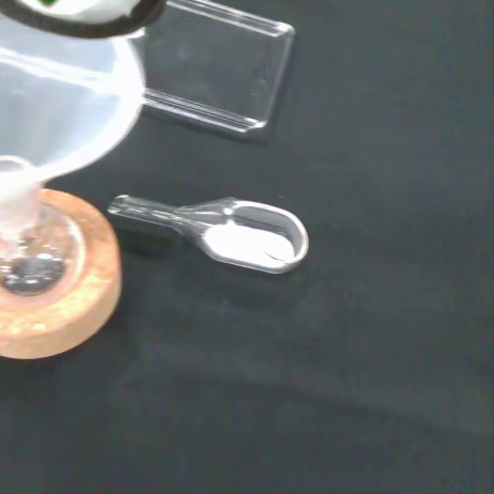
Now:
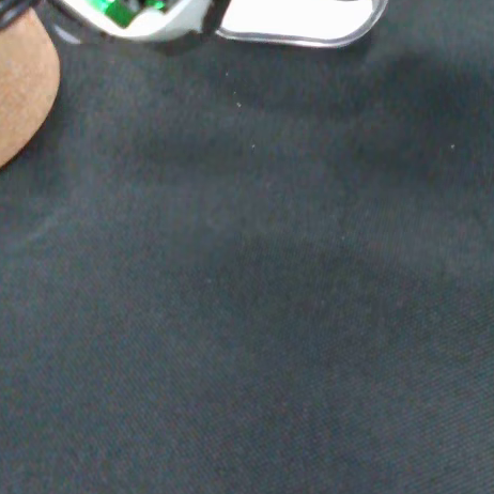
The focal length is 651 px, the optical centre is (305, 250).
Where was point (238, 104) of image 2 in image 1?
[225, 300]
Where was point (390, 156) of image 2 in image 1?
[303, 337]
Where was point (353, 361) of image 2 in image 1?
[292, 443]
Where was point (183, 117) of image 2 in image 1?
[196, 305]
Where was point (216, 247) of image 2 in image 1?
[224, 384]
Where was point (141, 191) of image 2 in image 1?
[181, 351]
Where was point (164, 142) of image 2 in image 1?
[188, 321]
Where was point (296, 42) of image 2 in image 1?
[253, 264]
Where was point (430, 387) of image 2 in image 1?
[325, 454]
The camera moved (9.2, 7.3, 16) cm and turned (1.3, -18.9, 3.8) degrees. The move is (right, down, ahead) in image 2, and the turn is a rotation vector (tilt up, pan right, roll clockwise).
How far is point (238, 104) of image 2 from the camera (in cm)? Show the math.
Match in image 1: (225, 300)
Lens distortion: small
With the camera's turn undone = (225, 300) rotated by (-1.3, 18.9, -3.8) degrees = (446, 314)
Disparity in y = 314 - 104 = 210 px
Pixels from centre = 314 - 250 = 64 px
Depth = (focal length * move down - pixels from centre * move ahead) / disparity = (651 * 7.3 - 64 * 16) / 210 = (4752.3 - 1024) / 210 = 3728.3 / 210 = 17.8 cm
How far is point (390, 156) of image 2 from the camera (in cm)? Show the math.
Match in image 1: (303, 337)
Lens distortion: small
With the camera's turn undone = (303, 337) rotated by (-1.3, 18.9, -3.8) degrees = (533, 350)
Disparity in y = 350 - 156 = 194 px
Pixels from centre = 350 - 250 = 100 px
Depth = (focal length * move down - pixels from centre * move ahead) / disparity = (651 * 7.3 - 100 * 16) / 194 = (4752.3 - 1600) / 194 = 3152.3 / 194 = 16.2 cm
